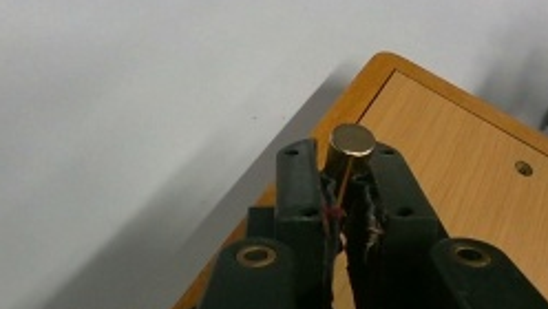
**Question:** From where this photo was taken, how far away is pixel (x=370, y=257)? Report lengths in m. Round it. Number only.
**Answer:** 0.07

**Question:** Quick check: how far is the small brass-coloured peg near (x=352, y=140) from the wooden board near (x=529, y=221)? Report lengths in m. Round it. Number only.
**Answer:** 0.08

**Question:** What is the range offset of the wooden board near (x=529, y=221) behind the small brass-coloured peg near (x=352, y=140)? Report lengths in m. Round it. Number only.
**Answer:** 0.05

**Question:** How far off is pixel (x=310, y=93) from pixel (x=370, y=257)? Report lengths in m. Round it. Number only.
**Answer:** 0.11

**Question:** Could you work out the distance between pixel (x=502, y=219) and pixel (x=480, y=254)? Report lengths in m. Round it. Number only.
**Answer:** 0.07

